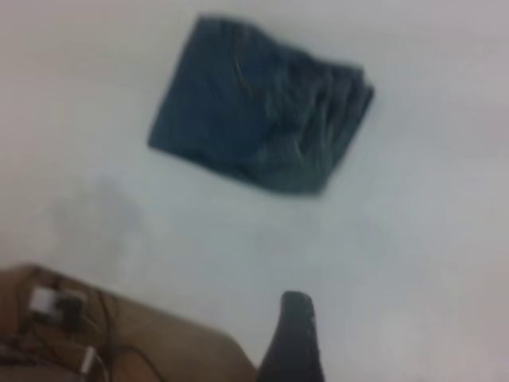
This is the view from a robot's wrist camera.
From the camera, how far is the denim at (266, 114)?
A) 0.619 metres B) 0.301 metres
A
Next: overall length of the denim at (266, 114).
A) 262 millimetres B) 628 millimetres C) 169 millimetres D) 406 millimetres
A
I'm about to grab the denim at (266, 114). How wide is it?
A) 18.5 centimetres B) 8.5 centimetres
A
